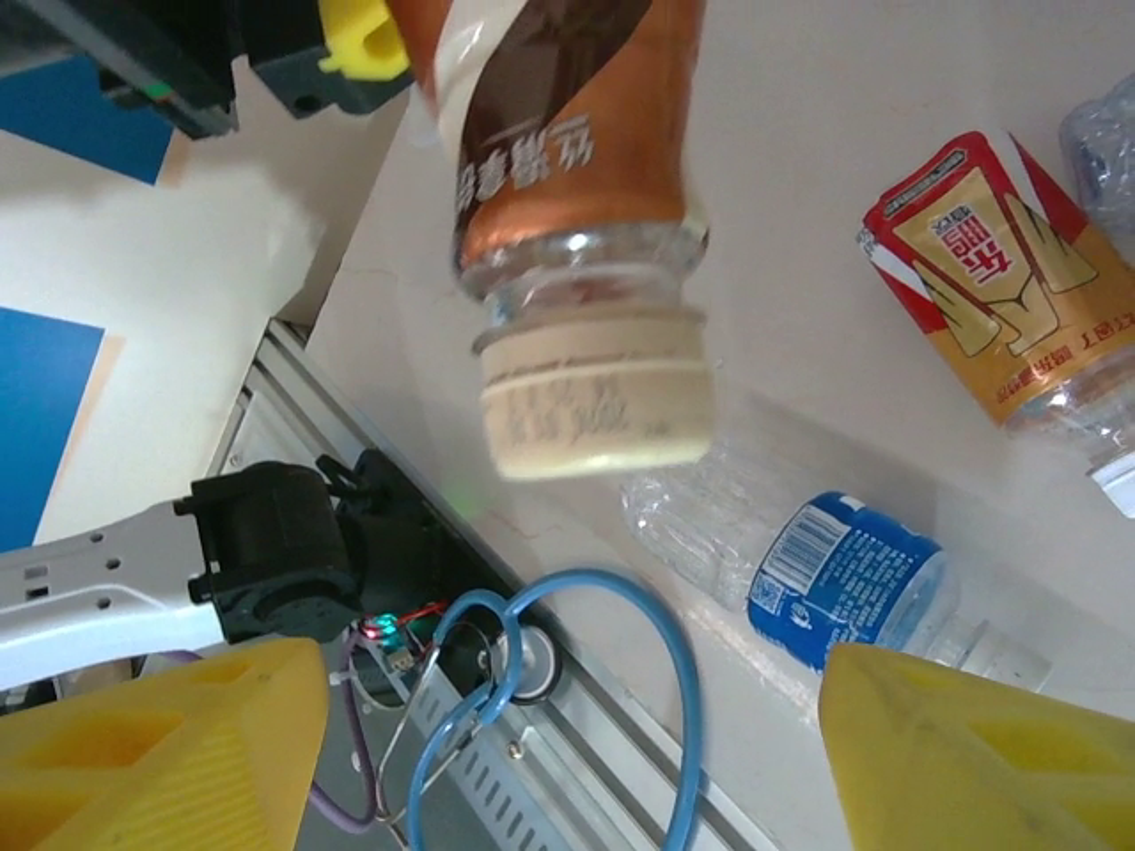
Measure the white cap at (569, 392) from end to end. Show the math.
Physical size ≈ 3.1 cm
Edge pixels: (481, 402), (710, 377)
Size in the image = √((710 − 481)² + (402 − 377)²) = 230 px
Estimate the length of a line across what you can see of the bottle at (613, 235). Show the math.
Physical size ≈ 3.4 cm
Edge pixels: (454, 239), (706, 234)
Size in the image = √((706 − 454)² + (239 − 234)²) = 252 px
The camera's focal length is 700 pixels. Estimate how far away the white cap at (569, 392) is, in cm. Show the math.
Depth = focal length × physical size ÷ size in the image = 700 × 3.1 ÷ 230 = 9.4 cm
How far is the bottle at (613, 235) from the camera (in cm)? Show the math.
Depth = focal length × physical size ÷ size in the image = 700 × 3.4 ÷ 252 = 9.4 cm
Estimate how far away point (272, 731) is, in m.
0.079
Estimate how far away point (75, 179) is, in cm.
49.1
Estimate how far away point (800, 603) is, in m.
0.239
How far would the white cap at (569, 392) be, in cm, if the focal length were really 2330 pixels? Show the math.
Depth = focal length × physical size ÷ size in the image = 2330 × 3.1 ÷ 230 = 31.4 cm
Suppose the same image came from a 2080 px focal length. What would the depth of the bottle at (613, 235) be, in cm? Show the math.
Depth = focal length × physical size ÷ size in the image = 2080 × 3.4 ÷ 252 = 28.1 cm
